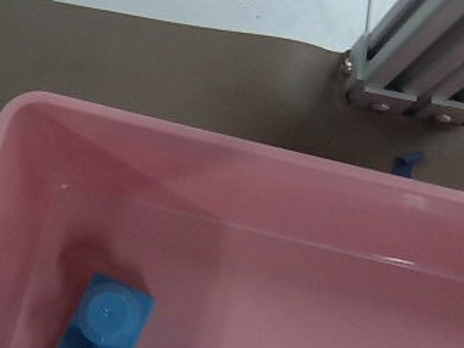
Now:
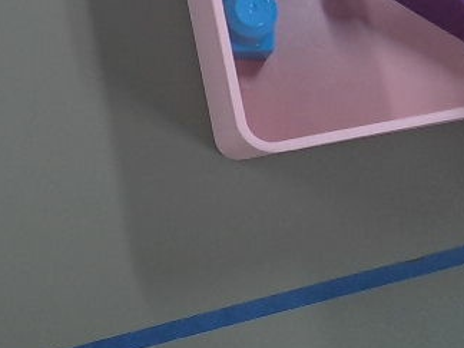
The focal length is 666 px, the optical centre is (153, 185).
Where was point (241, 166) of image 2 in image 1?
out of view
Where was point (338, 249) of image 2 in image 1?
out of view
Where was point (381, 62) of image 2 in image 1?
out of view
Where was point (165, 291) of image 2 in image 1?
out of view
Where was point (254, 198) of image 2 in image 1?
out of view
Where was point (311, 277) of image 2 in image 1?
out of view
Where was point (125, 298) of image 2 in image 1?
out of view
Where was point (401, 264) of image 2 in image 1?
out of view
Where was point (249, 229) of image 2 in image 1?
out of view
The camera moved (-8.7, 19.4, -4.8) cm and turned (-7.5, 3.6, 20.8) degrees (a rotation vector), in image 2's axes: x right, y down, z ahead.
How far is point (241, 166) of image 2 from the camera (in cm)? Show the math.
Match in image 1: out of view, so can't triangulate
Estimated depth ~ 36.7 cm
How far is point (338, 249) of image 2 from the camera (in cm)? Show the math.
Match in image 1: out of view, so can't triangulate
Estimated depth ~ 36.7 cm
